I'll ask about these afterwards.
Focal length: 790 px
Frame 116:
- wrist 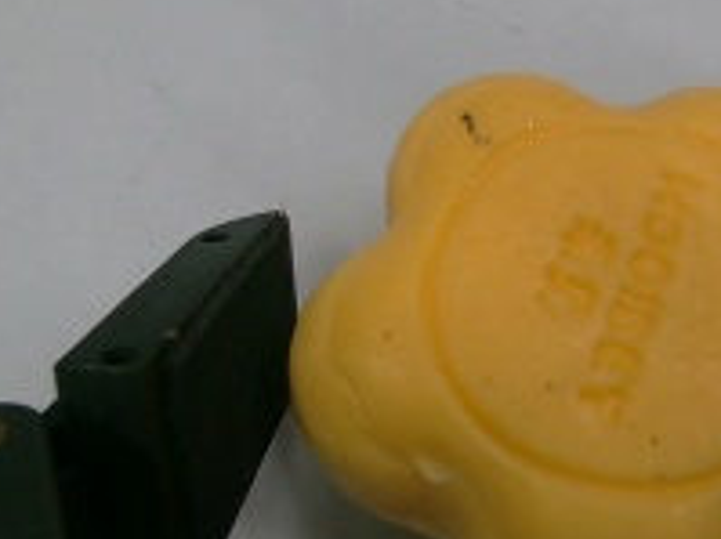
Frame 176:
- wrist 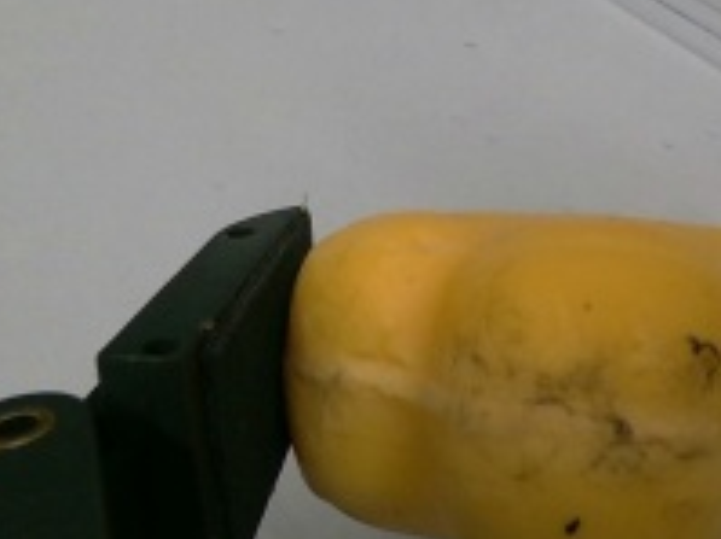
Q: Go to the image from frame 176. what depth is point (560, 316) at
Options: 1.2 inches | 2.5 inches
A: 2.5 inches
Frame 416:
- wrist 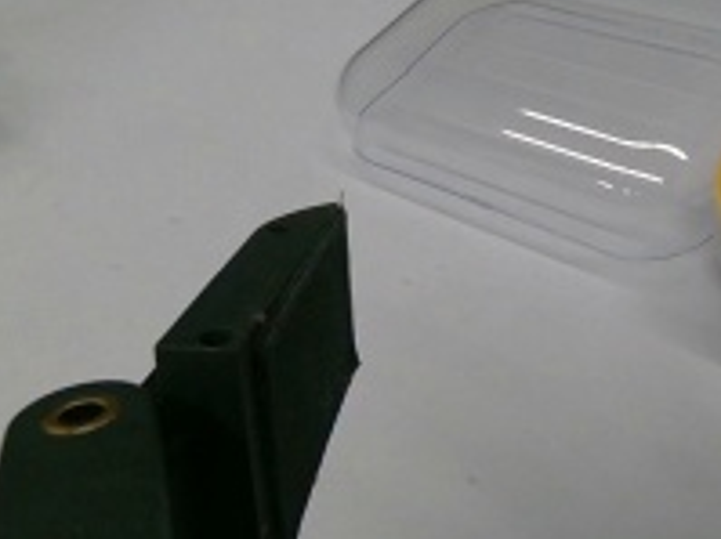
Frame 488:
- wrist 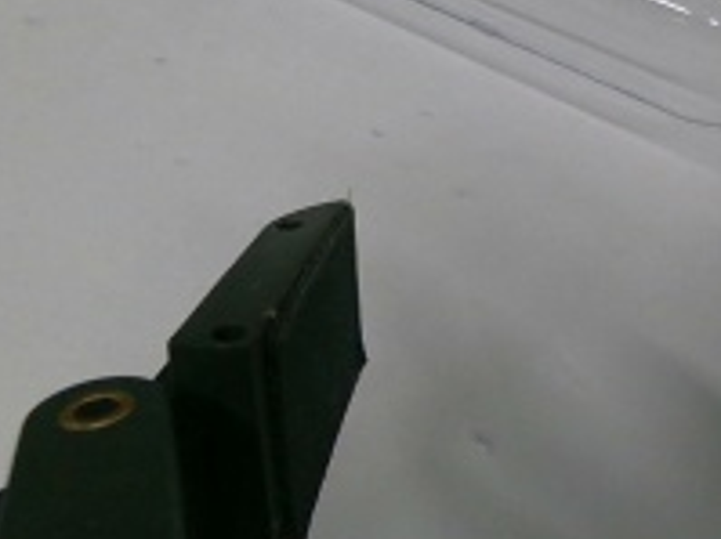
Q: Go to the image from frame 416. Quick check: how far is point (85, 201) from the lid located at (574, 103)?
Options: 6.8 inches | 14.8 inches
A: 6.8 inches
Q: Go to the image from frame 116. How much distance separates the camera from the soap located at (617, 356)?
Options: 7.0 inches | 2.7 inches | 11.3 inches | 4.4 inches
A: 2.7 inches
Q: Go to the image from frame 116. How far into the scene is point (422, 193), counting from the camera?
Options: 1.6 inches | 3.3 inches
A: 3.3 inches
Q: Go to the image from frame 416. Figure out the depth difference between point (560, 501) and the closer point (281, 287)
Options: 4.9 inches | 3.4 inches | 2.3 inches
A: 3.4 inches
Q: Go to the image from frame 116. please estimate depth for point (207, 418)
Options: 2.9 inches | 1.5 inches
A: 2.9 inches
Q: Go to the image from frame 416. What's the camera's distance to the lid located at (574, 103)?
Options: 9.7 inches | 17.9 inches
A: 9.7 inches
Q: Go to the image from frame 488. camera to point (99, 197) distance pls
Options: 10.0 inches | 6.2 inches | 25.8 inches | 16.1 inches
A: 6.2 inches
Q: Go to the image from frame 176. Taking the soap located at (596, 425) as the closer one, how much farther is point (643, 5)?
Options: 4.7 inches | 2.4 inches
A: 4.7 inches
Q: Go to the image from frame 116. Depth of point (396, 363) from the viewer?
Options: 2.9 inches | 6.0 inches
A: 2.9 inches
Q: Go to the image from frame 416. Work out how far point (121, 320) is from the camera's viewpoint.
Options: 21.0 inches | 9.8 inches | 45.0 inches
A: 9.8 inches
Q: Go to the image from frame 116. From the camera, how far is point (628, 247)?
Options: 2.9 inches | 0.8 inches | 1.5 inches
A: 2.9 inches
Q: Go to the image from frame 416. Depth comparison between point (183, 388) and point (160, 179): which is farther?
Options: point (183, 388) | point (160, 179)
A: point (160, 179)
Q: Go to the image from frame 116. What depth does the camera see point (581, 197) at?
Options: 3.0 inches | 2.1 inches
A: 3.0 inches
